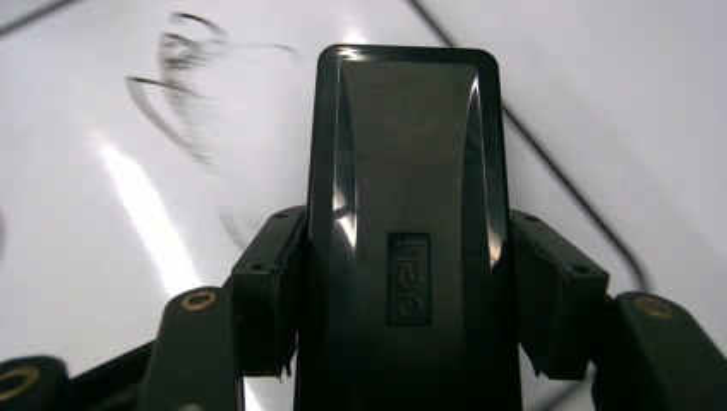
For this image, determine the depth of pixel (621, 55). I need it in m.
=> Approx. 0.136 metres.
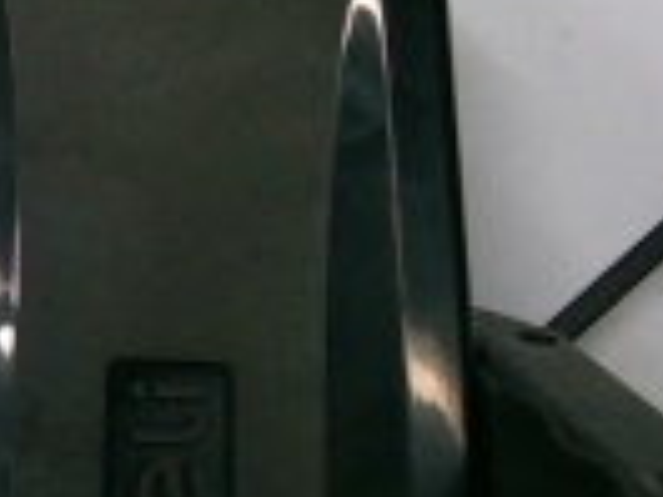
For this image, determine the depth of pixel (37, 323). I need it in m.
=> Approx. 0.076 metres.
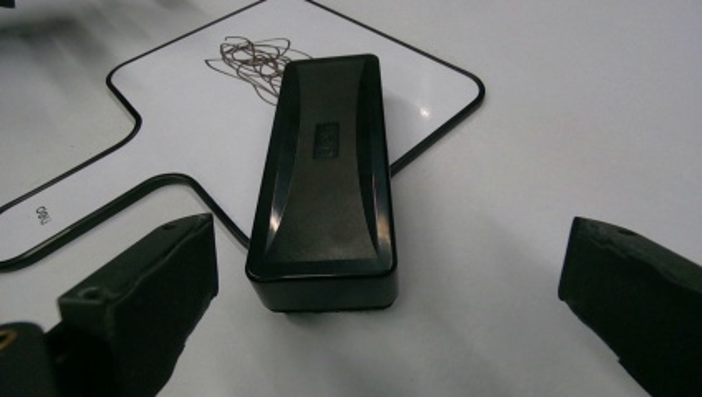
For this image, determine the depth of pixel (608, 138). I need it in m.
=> Approx. 0.178 metres.
